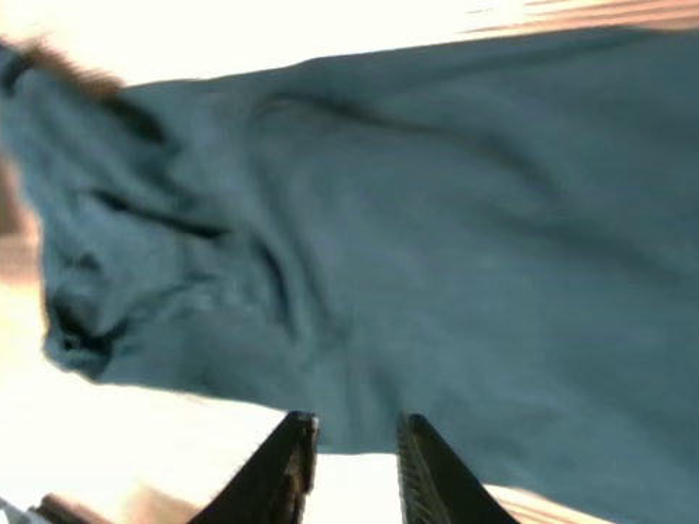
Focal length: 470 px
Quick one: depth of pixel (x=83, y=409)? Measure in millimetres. 369
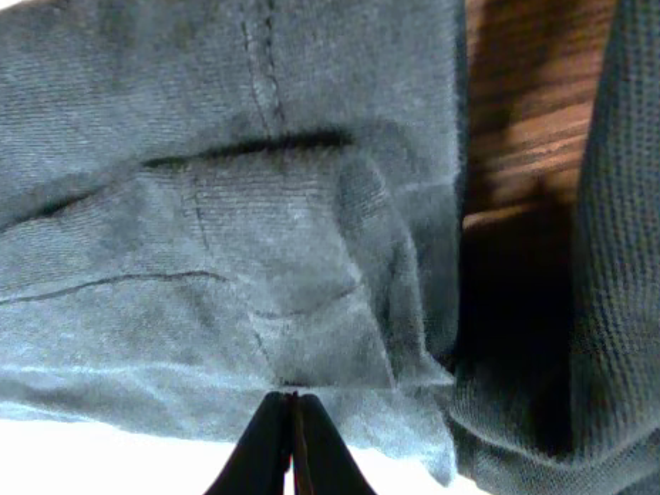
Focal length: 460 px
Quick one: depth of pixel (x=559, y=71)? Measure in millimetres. 70
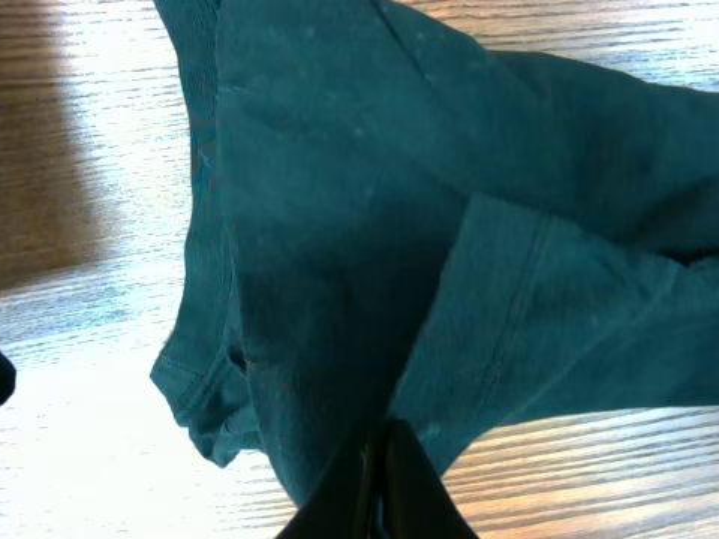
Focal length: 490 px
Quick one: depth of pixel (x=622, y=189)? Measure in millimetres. 193
